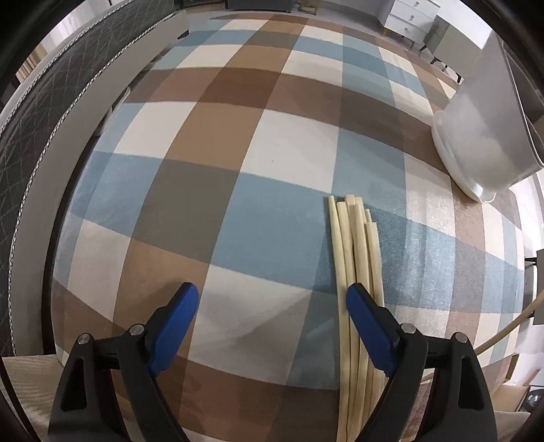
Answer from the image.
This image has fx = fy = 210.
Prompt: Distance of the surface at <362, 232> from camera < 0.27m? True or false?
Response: True

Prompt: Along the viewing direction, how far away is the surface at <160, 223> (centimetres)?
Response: Roughly 12.5cm.

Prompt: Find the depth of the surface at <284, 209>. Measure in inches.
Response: Its depth is about 5.1in.

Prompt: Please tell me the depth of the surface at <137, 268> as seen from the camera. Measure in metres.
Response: I'd estimate 0.118m.

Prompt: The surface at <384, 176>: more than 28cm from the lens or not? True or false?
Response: False

